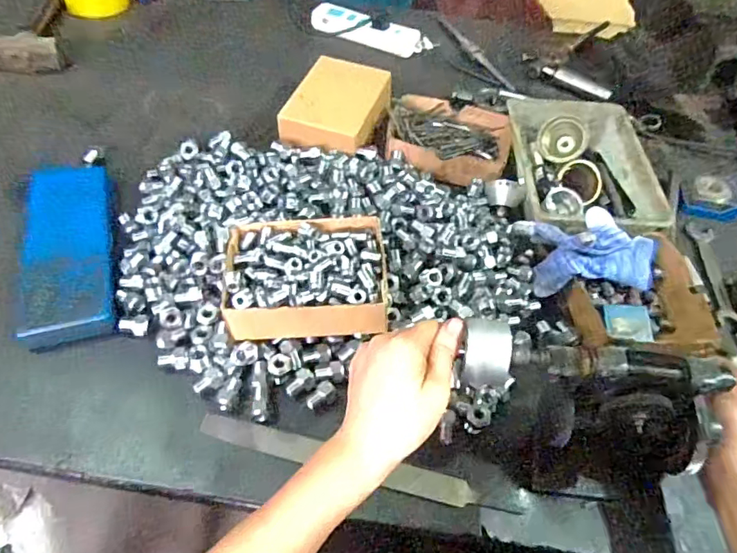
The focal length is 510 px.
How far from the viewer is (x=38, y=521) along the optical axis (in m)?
0.454

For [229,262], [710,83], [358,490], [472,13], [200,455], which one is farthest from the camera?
[472,13]

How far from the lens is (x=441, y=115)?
77.6cm

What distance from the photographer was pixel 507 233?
25.02 inches

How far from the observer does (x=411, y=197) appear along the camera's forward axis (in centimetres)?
65.9

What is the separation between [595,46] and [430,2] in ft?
3.729

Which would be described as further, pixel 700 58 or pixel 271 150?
pixel 700 58

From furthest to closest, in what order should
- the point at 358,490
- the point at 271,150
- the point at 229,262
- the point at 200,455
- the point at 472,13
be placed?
the point at 472,13 → the point at 271,150 → the point at 229,262 → the point at 200,455 → the point at 358,490

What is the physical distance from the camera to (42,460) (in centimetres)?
47.3

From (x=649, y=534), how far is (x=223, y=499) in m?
0.383

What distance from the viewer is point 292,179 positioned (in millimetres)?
676

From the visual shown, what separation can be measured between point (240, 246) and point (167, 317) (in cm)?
10.4

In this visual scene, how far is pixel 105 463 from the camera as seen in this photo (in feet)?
1.551

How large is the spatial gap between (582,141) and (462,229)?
11.11 inches

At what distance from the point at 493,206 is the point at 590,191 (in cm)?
13.2

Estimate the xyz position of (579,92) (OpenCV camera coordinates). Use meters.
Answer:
(0.369, -0.322, 0.892)

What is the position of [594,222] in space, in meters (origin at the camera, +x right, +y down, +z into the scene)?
(0.255, -0.061, 0.578)

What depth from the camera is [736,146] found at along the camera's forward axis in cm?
86.7

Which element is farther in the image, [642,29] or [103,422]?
[642,29]

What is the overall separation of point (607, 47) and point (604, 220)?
24.65 inches

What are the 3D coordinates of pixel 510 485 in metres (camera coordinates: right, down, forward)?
(0.132, 0.194, 0.474)

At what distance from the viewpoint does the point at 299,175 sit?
0.682 meters

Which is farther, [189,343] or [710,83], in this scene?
[710,83]
